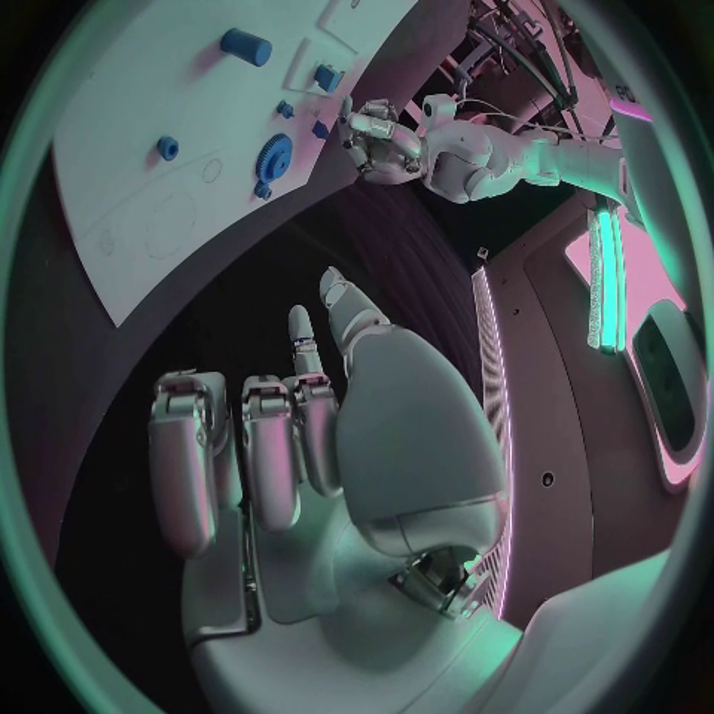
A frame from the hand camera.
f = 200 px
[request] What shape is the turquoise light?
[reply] A long, narrow strip
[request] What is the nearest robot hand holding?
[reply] Nothing
[request] Straight-line distance, the point at column 243, row 174 to the blue gear located at column 272, row 156 (millimetres)? Return JSON.
[reply] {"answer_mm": 44}
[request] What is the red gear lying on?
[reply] The gear is blue; it's on a white surface.
[request] What's the distance to the blue gear located at column 272, row 156 from the camera position (millimetres)? Return JSON.
[reply] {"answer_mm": 204}
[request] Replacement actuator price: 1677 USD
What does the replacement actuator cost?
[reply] 1677 USD
